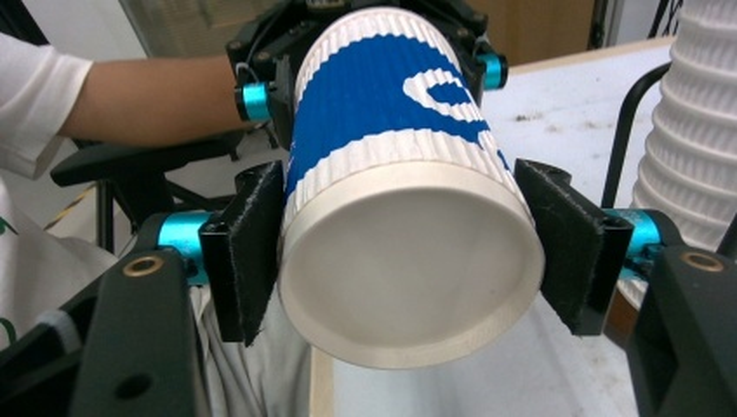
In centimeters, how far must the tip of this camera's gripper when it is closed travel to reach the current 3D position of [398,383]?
13.5

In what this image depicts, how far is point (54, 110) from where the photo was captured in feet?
1.131

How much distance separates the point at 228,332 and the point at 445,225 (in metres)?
0.048

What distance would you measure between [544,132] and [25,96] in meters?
0.493

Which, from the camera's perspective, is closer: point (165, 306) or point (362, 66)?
point (165, 306)

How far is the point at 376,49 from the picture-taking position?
0.108 meters

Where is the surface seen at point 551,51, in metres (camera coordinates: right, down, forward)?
(0.930, -0.794, 1.904)

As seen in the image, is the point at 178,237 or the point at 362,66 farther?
the point at 362,66

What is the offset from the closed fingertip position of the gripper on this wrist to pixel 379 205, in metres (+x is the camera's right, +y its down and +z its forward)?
(-0.007, -0.007, -0.046)

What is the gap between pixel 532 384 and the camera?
0.197m

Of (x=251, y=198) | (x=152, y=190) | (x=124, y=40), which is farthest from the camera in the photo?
(x=124, y=40)

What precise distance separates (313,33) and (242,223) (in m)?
0.141

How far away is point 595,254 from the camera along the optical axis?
0.070 m

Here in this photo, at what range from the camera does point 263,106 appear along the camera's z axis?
0.548ft

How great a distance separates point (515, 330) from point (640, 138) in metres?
0.265

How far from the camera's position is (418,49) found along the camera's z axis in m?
0.109

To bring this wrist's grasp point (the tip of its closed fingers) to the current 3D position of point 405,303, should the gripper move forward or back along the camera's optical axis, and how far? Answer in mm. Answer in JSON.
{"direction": "back", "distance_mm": 29}

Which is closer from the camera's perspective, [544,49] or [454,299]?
[454,299]

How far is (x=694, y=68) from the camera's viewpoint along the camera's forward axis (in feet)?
0.463

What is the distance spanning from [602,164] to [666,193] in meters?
0.191

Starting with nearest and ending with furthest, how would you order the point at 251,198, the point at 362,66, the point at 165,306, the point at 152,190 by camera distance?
the point at 165,306 < the point at 251,198 < the point at 362,66 < the point at 152,190

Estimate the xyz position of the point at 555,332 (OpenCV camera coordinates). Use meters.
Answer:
(0.108, 0.073, 0.218)

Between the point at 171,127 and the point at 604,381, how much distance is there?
416 mm

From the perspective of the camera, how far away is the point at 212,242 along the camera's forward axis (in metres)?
0.067

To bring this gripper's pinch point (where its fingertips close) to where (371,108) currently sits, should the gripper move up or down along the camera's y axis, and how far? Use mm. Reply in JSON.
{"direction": "up", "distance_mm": 29}

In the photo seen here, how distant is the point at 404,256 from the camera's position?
0.247ft

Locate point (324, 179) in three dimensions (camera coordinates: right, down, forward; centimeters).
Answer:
(-0.9, -0.5, 7.3)
